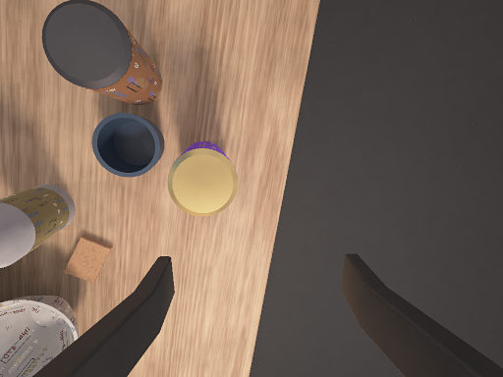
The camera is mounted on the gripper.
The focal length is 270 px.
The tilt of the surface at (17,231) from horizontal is 60 deg.
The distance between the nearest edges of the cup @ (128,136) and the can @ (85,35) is 1.1 centimeters.
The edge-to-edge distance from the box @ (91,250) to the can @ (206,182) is 12.7 centimeters.
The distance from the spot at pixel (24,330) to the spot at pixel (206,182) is 32.1 centimeters.
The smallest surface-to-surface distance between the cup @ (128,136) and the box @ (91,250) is 9.8 centimeters.
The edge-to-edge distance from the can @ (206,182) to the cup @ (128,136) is 2.1 centimeters.
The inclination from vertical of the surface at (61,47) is 90 deg.
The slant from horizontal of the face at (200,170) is 0 deg.
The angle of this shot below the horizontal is 74 deg.
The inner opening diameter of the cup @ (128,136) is 5.5 centimeters.
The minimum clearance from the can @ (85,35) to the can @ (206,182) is 6.3 centimeters.
